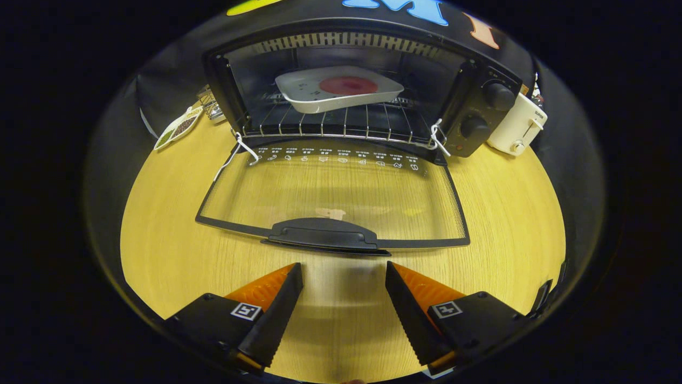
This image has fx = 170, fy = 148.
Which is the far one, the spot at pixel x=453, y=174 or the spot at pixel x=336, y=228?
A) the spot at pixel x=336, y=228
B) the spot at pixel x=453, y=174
B

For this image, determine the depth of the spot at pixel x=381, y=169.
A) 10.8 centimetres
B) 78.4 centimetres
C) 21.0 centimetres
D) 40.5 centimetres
C

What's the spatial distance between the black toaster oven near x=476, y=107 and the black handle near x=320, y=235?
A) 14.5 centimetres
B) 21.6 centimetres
B

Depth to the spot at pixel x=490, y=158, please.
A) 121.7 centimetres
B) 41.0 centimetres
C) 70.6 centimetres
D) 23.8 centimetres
D

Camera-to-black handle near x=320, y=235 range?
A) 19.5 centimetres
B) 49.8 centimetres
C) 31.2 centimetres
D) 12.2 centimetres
D

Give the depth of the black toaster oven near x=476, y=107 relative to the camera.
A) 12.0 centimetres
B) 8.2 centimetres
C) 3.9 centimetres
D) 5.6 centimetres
A

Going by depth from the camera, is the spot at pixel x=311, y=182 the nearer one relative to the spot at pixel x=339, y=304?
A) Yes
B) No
B

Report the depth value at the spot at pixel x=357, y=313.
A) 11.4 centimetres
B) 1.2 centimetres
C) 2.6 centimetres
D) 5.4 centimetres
A

